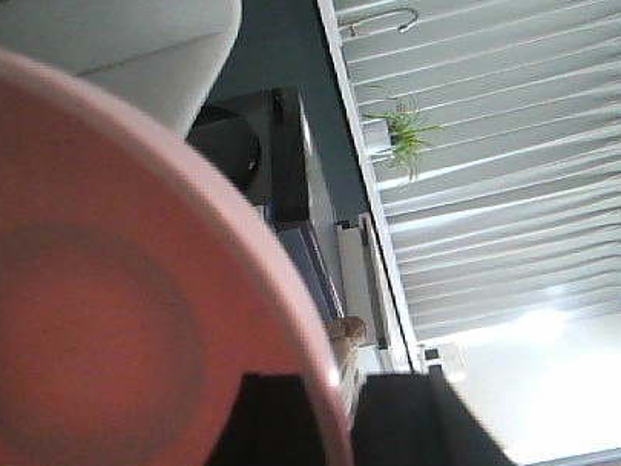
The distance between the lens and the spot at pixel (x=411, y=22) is 2681 mm.
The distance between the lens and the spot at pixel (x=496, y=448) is 92 mm.
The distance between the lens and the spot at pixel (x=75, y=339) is 161 mm.
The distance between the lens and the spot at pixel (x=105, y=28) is 1030 mm.
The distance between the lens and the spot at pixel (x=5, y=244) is 153 mm.
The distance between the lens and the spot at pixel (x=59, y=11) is 1000 mm.
